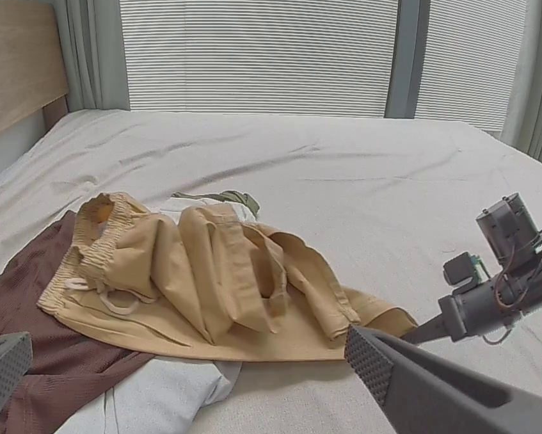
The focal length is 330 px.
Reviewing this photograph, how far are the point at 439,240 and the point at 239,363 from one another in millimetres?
487

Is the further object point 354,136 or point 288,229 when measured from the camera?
point 354,136

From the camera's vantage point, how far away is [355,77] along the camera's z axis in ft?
5.10

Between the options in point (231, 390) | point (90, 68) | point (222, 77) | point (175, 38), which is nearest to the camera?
point (231, 390)

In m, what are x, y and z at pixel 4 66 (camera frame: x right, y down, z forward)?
(-0.740, -0.421, 0.671)

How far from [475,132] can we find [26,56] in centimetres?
190.7

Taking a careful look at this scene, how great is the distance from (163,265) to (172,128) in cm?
83.1

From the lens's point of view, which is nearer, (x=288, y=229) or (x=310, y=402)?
(x=310, y=402)

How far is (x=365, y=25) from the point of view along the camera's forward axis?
1445 mm

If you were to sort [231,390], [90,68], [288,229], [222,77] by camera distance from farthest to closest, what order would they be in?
1. [222,77]
2. [90,68]
3. [288,229]
4. [231,390]

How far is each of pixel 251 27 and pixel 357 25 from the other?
1.694 ft

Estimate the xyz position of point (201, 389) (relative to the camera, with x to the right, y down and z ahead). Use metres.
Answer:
(-0.062, 0.177, 0.317)

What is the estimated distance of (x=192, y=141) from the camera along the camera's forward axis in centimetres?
99.7

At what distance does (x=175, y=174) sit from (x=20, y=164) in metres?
0.44

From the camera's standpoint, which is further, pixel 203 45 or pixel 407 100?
pixel 407 100

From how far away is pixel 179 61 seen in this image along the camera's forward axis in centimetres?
131.3

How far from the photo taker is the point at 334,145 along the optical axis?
1.10 meters

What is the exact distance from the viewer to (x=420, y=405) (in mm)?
75

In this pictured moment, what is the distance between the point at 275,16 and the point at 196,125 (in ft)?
2.16

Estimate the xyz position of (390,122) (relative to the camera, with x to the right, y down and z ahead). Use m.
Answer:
(0.548, -0.407, 1.467)

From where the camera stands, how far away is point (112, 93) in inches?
47.92

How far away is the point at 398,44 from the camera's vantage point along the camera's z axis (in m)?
1.51

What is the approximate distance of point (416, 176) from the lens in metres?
0.94
